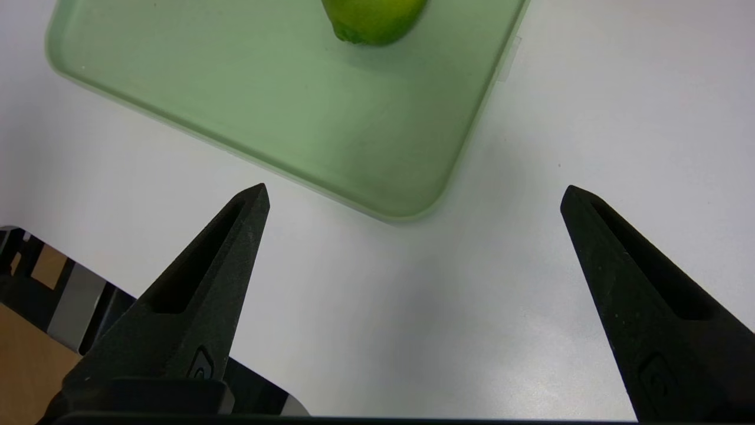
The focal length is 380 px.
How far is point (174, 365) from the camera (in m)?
0.063
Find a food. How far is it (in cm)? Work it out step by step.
Pixel: (373, 22)
Endpoints: (331, 22), (414, 22)
Span in the image = 414 - 331 = 83 px
Real span ≈ 5.1 cm
Depth = focal length × real span / span in the image = 380 × 5.1 / 83 = 23.3 cm
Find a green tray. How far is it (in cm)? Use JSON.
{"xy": [350, 114], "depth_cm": 26.9}
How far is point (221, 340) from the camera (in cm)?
8.5
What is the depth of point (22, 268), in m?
0.490
